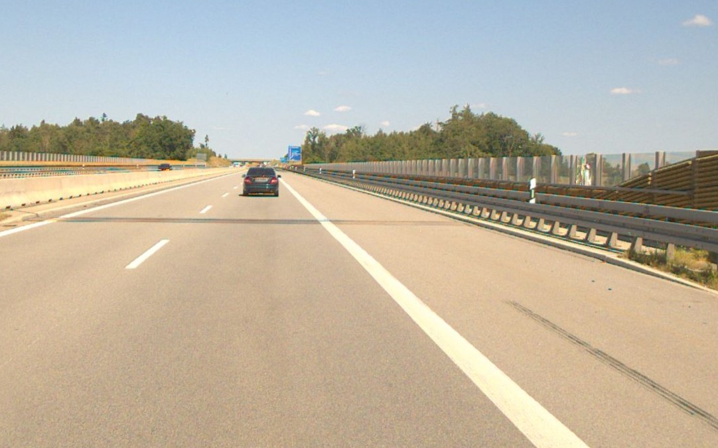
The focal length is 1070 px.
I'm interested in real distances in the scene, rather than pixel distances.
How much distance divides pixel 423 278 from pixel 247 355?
6.41 meters

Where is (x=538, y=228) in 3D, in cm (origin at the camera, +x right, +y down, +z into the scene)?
(418, 9, 2543)

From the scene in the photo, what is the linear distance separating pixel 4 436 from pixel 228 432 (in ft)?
4.13

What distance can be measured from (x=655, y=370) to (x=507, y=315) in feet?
10.0

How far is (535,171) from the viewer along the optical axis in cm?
3156

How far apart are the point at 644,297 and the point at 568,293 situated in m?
0.88

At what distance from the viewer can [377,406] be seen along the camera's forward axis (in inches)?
278

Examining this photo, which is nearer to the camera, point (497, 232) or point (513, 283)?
point (513, 283)

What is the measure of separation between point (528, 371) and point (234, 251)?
11.3 m

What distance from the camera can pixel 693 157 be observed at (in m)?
20.0

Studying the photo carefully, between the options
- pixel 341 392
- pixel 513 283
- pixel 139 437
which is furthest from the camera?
pixel 513 283

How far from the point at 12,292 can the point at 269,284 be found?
324 cm

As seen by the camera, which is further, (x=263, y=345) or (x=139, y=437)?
(x=263, y=345)

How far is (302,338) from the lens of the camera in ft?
31.5

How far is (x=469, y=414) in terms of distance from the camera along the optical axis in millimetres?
6847

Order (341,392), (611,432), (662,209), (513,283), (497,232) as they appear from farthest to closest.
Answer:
(497,232) → (662,209) → (513,283) → (341,392) → (611,432)

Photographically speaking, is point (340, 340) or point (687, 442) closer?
point (687, 442)

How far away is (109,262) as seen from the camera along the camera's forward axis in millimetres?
16552

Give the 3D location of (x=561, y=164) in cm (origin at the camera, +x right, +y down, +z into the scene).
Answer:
(548, -155, 2951)

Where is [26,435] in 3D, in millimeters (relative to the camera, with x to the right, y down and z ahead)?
(-1890, 1147, 6055)

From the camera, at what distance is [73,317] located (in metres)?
10.8

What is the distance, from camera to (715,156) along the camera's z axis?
1888 centimetres

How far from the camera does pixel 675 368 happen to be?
28.1 feet
